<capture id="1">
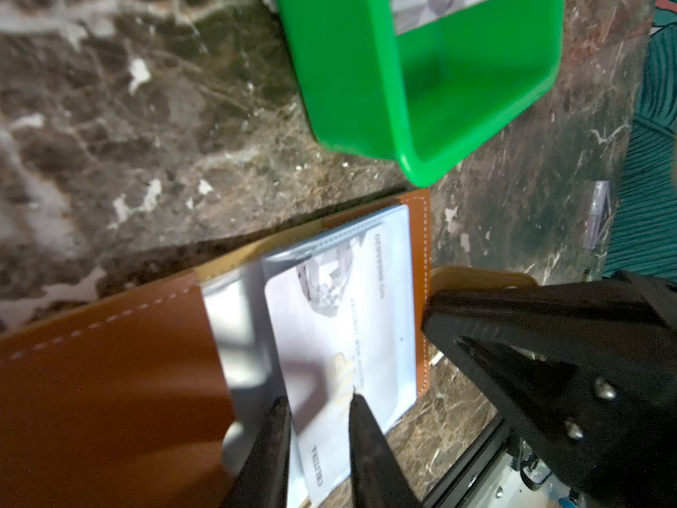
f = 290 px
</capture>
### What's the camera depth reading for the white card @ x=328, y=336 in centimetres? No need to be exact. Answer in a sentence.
It's 10 cm away.

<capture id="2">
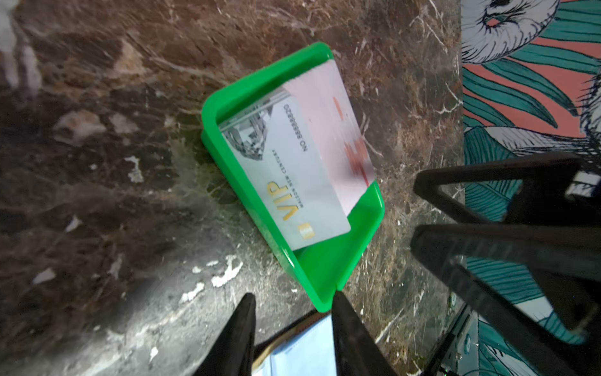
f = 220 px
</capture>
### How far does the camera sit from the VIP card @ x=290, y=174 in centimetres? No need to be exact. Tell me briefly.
About 12 cm.

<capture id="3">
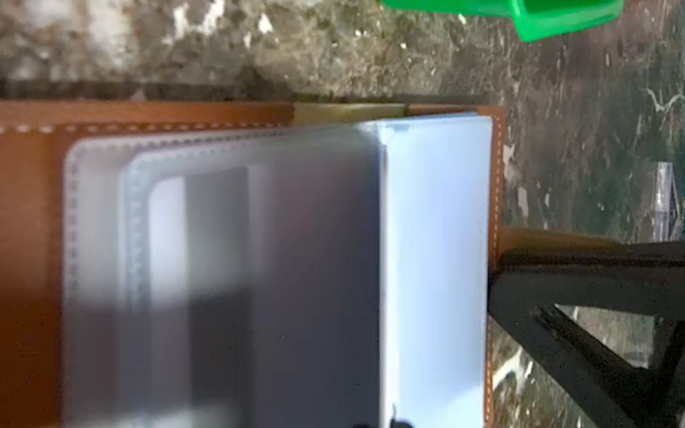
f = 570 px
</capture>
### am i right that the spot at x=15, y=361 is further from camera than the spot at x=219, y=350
No

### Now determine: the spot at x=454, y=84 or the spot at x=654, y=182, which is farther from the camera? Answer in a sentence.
The spot at x=654, y=182 is the farther one.

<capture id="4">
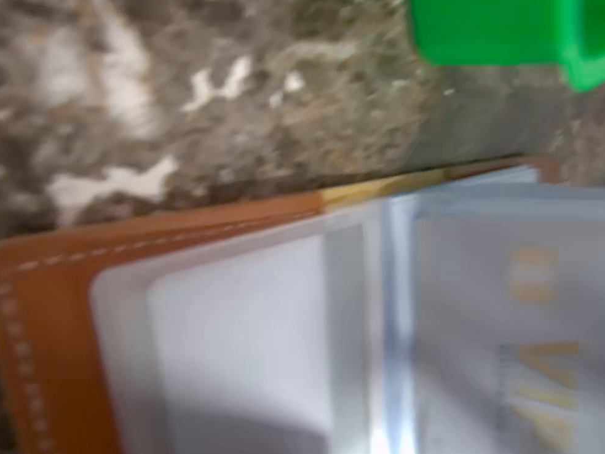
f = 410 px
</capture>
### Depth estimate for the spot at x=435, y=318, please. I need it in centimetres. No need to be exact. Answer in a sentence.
I'd estimate 10 cm.

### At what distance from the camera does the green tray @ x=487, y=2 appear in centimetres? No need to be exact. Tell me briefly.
Somewhere near 8 cm.

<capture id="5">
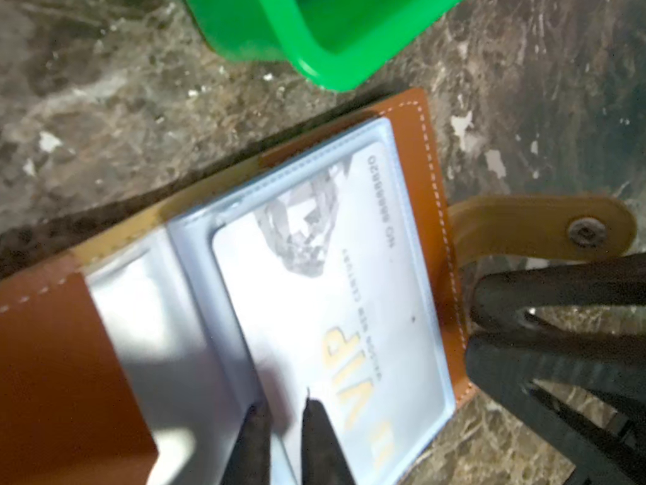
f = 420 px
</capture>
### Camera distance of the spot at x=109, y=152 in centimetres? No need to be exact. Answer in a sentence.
It's roughly 8 cm from the lens.

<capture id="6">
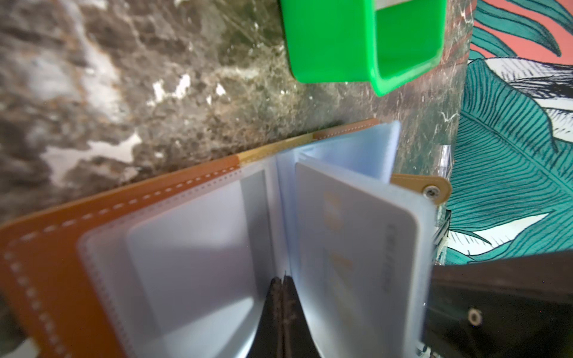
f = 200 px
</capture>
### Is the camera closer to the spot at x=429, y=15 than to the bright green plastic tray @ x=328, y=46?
No

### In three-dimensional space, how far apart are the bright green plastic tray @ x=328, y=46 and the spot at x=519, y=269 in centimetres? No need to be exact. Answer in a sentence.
The distance is about 10 cm.

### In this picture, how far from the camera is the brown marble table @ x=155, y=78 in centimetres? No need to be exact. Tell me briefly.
Estimated at 6 cm.

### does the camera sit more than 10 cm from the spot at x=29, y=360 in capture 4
No

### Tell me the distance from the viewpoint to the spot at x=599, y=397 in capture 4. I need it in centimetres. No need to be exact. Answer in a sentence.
The spot at x=599, y=397 in capture 4 sits about 8 cm away.

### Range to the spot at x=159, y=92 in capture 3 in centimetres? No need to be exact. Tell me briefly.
Estimated at 10 cm.

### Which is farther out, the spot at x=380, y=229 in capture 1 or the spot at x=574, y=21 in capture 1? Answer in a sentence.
The spot at x=574, y=21 in capture 1 is further.

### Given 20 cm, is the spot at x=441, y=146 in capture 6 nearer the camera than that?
No

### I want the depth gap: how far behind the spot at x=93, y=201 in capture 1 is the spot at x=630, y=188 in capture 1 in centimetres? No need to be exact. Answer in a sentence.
It's 44 cm deeper.

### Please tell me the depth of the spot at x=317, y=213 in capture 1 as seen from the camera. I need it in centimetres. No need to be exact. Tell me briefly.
10 cm from the camera.

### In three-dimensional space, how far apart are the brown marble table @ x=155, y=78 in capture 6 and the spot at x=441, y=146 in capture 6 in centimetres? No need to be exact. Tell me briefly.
43 cm or so.

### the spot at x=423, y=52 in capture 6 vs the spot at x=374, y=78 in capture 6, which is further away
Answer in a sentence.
The spot at x=423, y=52 in capture 6 is further away.

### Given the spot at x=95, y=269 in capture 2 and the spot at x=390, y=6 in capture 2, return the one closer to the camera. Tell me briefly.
Should be the spot at x=95, y=269 in capture 2.

